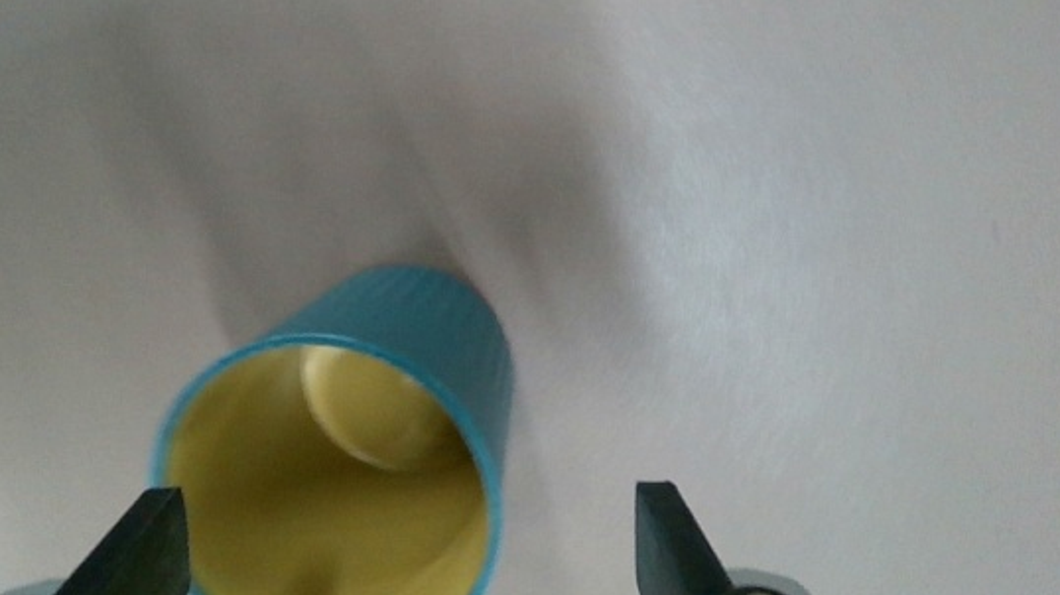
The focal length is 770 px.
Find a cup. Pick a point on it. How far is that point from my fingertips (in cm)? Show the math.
Where the fingertips would meet: at (411, 497), depth ≈ 16.4 cm
Cup: at (331, 454), depth ≈ 24.4 cm
Ahead = object depth - fingertip depth = 24.4 - 16.4 = 8.0 cm
Right of the fingertips ≈ -3.1 cm
Down from the fingertips ≈ 1.5 cm
Straight-line distance = sqrt(ahead^2 + right^2 + down^2) = sqrt(8.0^2 + (-3.1)^2 + 1.5^2) = 8.7 cm
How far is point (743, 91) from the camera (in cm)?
22.8
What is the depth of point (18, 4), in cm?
25.5
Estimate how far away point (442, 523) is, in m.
0.215
